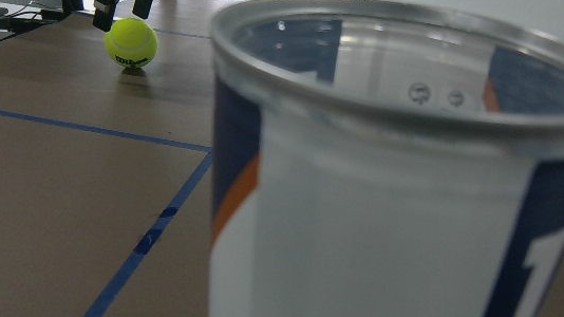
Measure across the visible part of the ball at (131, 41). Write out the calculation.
Real size ≈ 6.5 cm
Endpoints: (114, 60), (148, 25)
Size in the image = √((148 - 114)² + (60 - 25)²) = 49 px
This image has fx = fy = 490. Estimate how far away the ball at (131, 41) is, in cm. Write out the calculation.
Distance from the camera = focal length · real size / size in the image = 490 · 6.5 / 49 = 65.0 cm
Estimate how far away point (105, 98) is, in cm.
57.8
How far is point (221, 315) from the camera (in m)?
0.137
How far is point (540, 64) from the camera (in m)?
0.129
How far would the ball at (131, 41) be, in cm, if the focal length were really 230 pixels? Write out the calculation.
Distance from the camera = focal length · real size / size in the image = 230 · 6.5 / 49 = 30.5 cm
